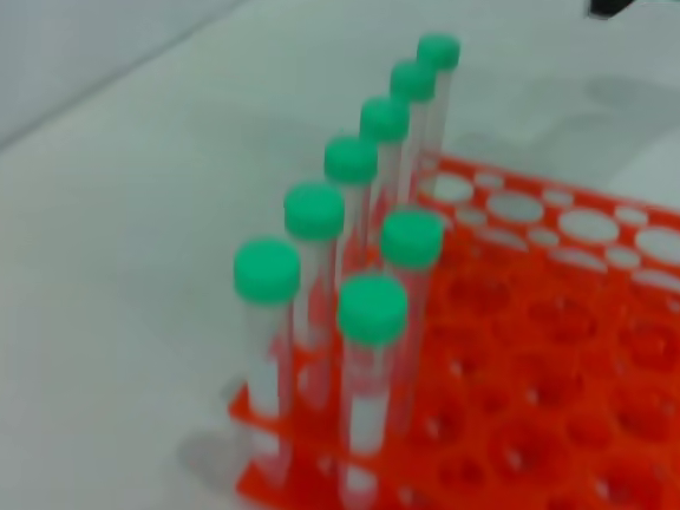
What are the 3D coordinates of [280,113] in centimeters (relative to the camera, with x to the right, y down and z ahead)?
(-4.3, -10.3, 52.6)

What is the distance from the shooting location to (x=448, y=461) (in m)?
0.241

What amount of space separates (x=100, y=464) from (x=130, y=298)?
0.100 metres

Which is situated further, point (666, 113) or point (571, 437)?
point (666, 113)

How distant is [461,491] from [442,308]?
89 millimetres

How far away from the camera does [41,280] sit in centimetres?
37.6

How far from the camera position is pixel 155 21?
0.574 metres

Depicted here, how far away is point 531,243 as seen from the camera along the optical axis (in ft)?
1.121

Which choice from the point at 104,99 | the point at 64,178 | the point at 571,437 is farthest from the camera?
the point at 104,99

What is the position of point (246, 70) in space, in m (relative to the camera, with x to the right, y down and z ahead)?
(-0.075, -0.147, 0.576)

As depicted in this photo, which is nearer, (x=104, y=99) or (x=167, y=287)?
(x=167, y=287)

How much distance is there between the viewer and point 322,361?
10.90 inches

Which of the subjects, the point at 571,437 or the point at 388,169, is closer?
the point at 571,437

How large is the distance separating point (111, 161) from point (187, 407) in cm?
21.2

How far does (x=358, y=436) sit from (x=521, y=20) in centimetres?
56.2

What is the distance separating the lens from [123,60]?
1.818ft

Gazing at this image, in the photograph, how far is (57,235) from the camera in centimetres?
40.6

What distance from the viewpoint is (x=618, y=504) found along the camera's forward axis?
28.0 cm

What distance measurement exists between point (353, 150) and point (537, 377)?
121mm

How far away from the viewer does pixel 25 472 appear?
0.288m

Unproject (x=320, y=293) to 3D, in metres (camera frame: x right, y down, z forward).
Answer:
(-0.007, 0.014, 0.263)

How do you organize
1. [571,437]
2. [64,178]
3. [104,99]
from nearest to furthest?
1. [571,437]
2. [64,178]
3. [104,99]

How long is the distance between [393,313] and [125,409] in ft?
0.541
